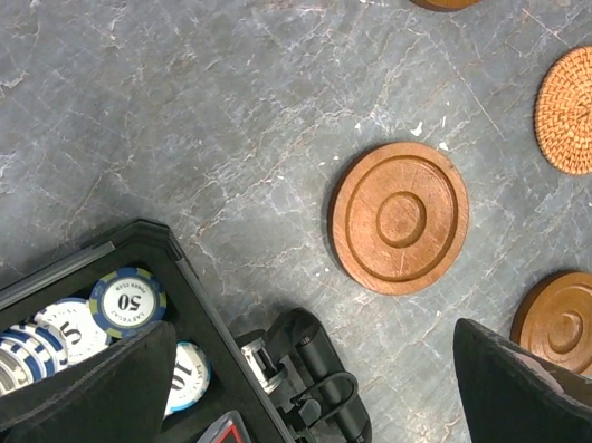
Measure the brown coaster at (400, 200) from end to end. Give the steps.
Physical size: about 10.7 cm
Edge pixels: (399, 143), (399, 294)
Apparent size = 294 - 143 = 151 px
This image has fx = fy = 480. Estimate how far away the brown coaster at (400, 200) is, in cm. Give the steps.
Depth = focal length * physical size / apparent size = 480 * 10.7 / 151 = 34.0 cm
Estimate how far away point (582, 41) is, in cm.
37.5
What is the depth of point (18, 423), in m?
0.075
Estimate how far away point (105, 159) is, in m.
0.280
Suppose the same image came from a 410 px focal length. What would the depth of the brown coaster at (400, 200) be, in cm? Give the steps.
Depth = focal length * physical size / apparent size = 410 * 10.7 / 151 = 29.1 cm
